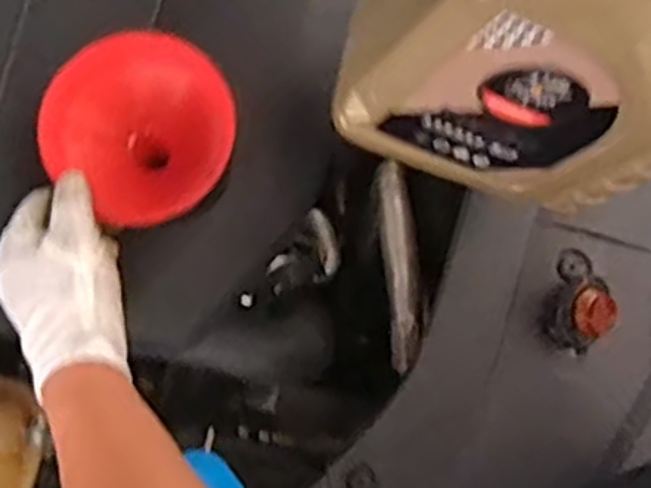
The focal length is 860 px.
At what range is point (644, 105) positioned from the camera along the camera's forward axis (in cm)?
47.3

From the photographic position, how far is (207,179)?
1.907 ft

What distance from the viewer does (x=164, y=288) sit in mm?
733

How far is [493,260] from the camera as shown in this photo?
696 mm

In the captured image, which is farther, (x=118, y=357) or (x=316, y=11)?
(x=316, y=11)

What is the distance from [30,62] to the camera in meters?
0.62

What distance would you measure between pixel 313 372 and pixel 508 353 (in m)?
0.22

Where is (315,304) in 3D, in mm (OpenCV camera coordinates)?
(-10, 57, 833)

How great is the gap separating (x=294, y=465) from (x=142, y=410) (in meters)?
0.36

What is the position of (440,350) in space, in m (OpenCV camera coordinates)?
(0.088, 0.081, 0.680)

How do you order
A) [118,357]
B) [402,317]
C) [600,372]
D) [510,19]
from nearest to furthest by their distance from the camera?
1. [510,19]
2. [118,357]
3. [600,372]
4. [402,317]

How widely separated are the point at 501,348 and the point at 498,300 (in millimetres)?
38

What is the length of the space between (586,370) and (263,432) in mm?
297

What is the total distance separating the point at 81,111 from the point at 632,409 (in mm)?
473

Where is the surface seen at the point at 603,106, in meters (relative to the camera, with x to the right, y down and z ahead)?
(0.150, -0.075, 0.476)

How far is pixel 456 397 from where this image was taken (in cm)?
67.7

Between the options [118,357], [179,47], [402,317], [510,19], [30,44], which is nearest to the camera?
[510,19]

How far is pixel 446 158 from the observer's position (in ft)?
1.85

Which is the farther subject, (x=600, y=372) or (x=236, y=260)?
(x=236, y=260)

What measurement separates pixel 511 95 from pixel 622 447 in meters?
0.34

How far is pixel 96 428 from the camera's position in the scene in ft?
1.46

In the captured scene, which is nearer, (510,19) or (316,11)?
(510,19)

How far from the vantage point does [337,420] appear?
839 mm
